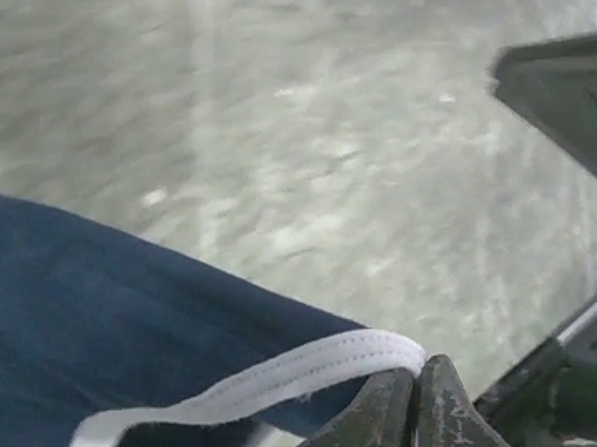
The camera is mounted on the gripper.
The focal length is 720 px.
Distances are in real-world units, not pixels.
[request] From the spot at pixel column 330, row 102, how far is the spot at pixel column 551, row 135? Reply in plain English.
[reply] It's about 199 millimeters.
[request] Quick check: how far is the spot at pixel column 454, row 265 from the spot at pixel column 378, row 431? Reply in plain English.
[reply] Close to 419 millimeters.
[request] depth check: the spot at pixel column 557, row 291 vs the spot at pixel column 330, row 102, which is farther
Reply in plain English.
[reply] I think the spot at pixel column 557, row 291.
